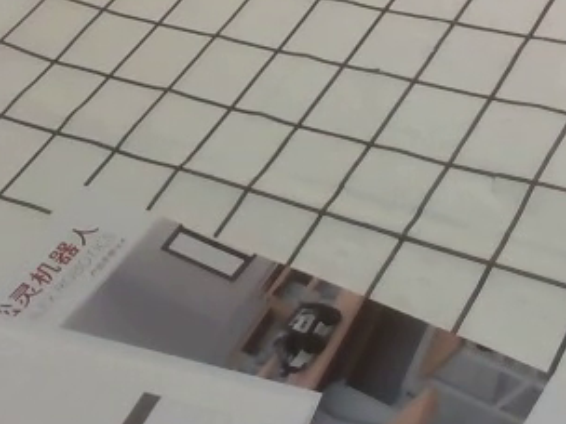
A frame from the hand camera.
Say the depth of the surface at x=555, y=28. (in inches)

22.5 inches

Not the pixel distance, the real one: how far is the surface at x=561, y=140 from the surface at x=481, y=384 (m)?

0.139 meters

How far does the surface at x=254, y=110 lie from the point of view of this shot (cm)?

56.6 centimeters

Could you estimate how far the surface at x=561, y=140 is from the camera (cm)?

51.7 centimeters

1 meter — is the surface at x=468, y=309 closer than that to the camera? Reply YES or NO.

YES

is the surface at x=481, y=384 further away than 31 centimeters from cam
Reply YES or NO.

YES

